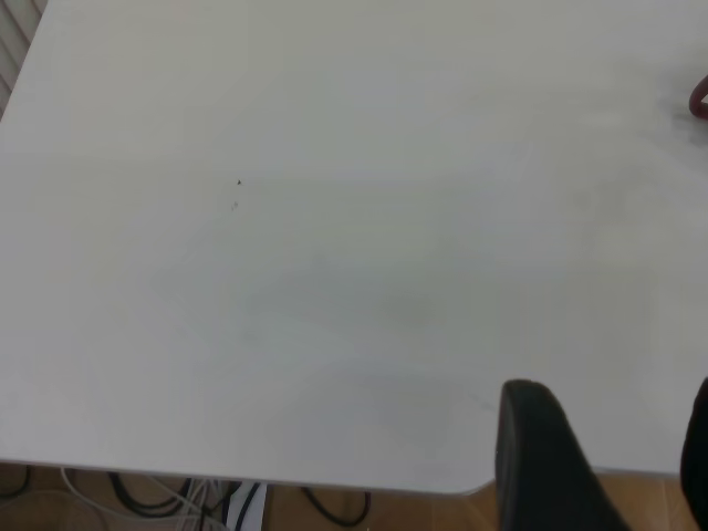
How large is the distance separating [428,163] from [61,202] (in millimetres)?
297

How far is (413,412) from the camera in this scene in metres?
0.462

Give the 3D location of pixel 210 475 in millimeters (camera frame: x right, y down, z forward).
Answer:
(-99, 132, 447)

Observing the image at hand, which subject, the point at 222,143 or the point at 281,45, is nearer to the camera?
the point at 222,143

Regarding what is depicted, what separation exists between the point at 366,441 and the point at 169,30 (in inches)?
16.57

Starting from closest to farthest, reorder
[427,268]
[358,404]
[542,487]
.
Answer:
[542,487] → [358,404] → [427,268]

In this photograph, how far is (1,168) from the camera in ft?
1.847

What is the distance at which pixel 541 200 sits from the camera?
537 millimetres

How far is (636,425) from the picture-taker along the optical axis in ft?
1.488

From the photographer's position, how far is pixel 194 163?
561 millimetres

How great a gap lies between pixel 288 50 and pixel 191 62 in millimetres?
87

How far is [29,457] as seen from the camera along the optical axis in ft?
1.489

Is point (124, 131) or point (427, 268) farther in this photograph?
point (124, 131)

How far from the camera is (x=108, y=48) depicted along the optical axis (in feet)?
2.038

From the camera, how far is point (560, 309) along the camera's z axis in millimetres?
494

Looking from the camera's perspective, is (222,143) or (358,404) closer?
(358,404)

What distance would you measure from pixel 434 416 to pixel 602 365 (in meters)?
0.123

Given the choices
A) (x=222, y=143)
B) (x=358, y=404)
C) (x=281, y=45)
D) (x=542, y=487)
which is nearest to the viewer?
(x=542, y=487)

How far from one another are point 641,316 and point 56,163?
0.473 metres

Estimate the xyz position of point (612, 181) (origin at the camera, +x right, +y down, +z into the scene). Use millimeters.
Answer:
(200, -73, 543)

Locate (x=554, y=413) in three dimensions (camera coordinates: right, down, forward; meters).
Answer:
(0.031, 0.023, 0.110)

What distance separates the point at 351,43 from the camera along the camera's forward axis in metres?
0.617

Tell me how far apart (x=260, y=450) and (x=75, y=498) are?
1.001 meters
